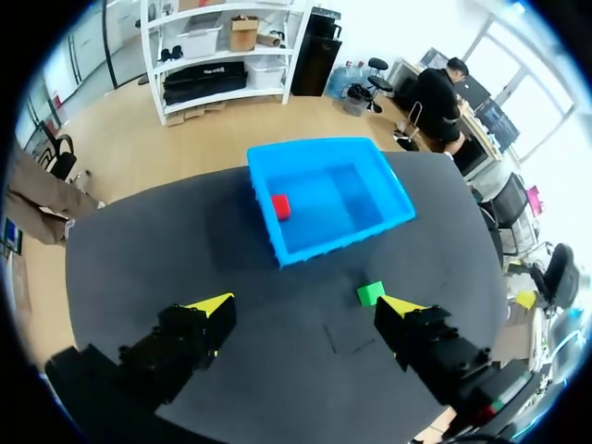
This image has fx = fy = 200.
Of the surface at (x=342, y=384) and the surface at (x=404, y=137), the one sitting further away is the surface at (x=404, y=137).
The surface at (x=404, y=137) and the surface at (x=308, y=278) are 214.3 cm apart.
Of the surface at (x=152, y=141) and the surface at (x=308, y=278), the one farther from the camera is the surface at (x=152, y=141).
